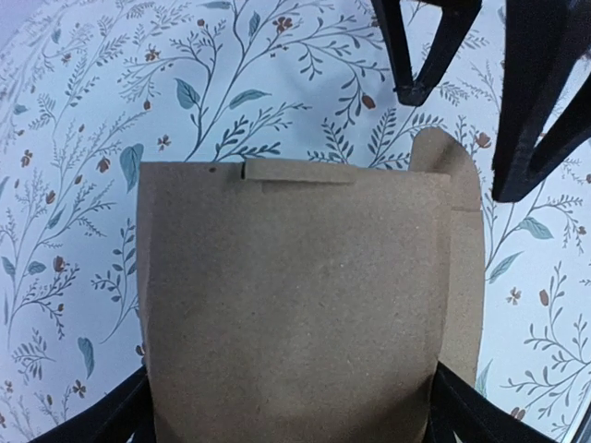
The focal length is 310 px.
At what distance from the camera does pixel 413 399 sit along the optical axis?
74 millimetres

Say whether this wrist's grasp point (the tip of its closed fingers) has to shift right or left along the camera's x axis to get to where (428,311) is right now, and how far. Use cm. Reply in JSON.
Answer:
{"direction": "right", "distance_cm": 3.6}

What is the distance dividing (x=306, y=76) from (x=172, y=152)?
10.0 centimetres

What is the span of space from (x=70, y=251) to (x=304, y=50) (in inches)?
8.45

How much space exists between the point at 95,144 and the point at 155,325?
0.610 ft

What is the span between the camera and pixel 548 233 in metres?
0.16

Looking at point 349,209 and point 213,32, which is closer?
point 349,209

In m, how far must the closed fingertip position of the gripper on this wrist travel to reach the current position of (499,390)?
0.14

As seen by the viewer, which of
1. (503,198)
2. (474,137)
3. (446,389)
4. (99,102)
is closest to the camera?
(446,389)

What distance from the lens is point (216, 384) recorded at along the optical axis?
70mm

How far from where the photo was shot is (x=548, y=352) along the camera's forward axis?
0.14 m

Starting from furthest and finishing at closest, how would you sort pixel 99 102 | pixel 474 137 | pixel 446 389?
pixel 99 102, pixel 474 137, pixel 446 389

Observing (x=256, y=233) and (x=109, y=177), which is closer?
(x=256, y=233)

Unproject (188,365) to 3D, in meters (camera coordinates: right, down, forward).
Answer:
(-0.026, 0.037, 0.070)

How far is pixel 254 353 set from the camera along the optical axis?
72 millimetres

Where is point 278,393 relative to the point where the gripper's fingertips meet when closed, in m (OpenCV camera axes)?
(-0.004, -0.008, -0.022)

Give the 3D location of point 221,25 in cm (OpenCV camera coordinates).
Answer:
(-5.7, -15.0, 21.3)

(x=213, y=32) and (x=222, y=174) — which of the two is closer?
(x=222, y=174)

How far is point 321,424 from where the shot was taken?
71 millimetres

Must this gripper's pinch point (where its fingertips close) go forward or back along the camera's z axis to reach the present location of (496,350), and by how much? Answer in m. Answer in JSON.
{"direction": "forward", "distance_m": 0.053}

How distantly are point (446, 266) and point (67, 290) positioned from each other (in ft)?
0.72

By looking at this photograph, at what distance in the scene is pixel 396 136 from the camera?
0.589ft

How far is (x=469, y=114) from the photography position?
0.590ft

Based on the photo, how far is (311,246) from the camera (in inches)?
3.08

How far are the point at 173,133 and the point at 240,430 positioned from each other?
178mm

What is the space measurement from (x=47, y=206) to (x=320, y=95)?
215mm

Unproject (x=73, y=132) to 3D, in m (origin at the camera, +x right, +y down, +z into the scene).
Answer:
(-0.174, -0.067, 0.202)
